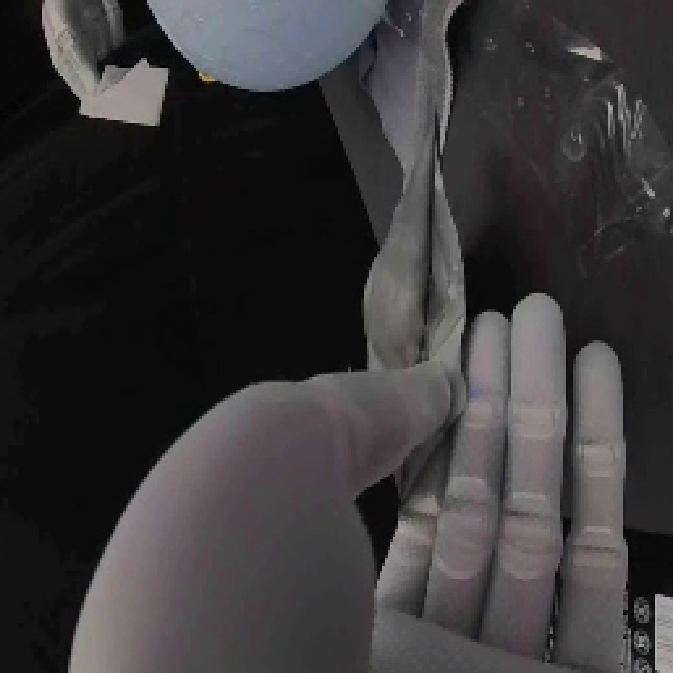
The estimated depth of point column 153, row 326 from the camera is 75.4 centimetres.
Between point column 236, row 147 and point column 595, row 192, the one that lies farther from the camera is point column 236, row 147.
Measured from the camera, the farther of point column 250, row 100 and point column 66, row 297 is point column 250, row 100.
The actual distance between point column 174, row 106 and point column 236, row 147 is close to 27.0 centimetres.
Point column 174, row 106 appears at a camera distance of 94.8 centimetres.
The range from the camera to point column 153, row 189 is 86.2 centimetres.
